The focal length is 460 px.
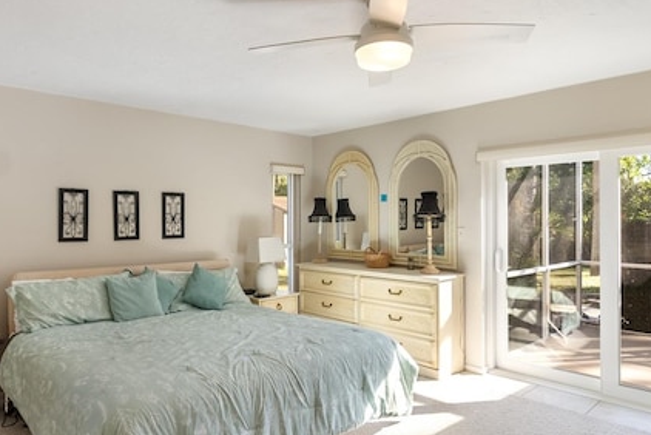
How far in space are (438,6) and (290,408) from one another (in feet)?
7.28

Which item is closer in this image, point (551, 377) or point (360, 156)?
point (551, 377)

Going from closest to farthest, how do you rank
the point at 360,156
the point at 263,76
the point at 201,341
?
the point at 201,341, the point at 263,76, the point at 360,156

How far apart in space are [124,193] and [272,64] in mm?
1977

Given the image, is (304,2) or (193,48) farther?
(193,48)

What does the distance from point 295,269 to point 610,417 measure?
3.47 metres

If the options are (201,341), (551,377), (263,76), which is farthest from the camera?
(551,377)

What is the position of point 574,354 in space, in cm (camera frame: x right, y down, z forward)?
(216, 121, 415)

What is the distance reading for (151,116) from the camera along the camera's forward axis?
4.43 metres

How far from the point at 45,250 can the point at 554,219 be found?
442 cm

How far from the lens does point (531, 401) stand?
374 cm

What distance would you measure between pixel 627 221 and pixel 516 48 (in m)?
1.75

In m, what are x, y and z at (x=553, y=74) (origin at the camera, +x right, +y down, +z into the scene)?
(1.68, -1.05, 3.67)

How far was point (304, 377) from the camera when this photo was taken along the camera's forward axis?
253 centimetres

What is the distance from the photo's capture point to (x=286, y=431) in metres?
2.38

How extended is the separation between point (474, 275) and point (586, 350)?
1.09m

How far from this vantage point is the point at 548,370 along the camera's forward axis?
13.8ft

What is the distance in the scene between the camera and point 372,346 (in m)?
3.02

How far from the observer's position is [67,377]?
7.38ft

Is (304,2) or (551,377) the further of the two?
(551,377)

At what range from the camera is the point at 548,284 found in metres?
4.30

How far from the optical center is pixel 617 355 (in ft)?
12.5

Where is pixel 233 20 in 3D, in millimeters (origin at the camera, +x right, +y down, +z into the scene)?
(-504, -1055, 2511)
